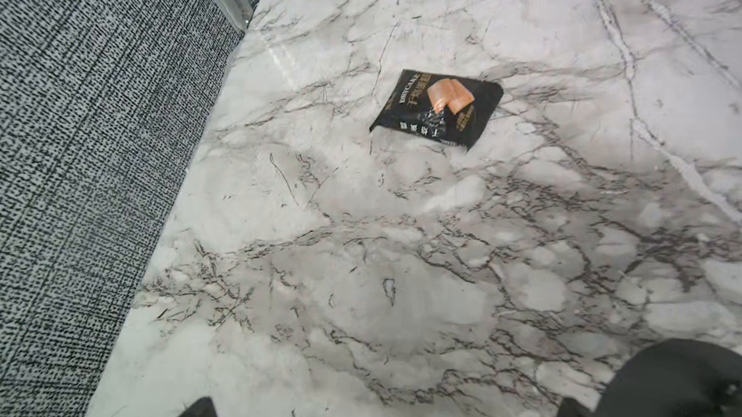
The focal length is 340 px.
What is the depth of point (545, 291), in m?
0.18
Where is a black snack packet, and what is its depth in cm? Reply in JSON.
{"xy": [441, 107], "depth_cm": 22.1}
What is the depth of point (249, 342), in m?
0.21
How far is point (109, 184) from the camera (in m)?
0.31
